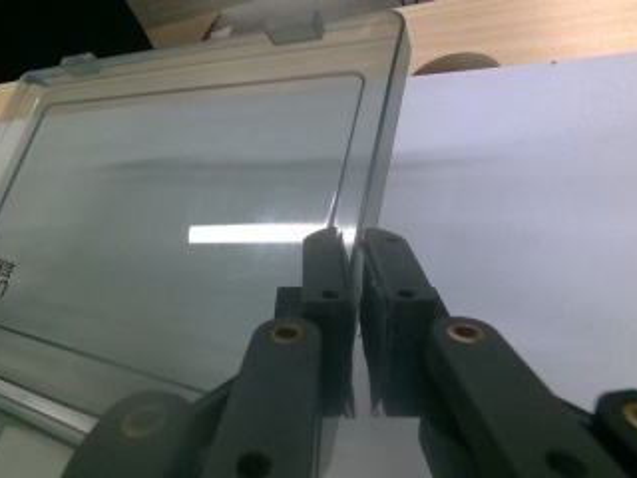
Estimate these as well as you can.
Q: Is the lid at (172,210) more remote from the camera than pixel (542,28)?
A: no
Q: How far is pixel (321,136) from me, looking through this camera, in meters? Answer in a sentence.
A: Pixel (321,136) has a depth from the camera of 0.145 meters.
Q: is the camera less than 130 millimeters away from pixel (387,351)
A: yes
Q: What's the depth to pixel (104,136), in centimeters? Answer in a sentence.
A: Pixel (104,136) has a depth from the camera of 19.5 centimeters.
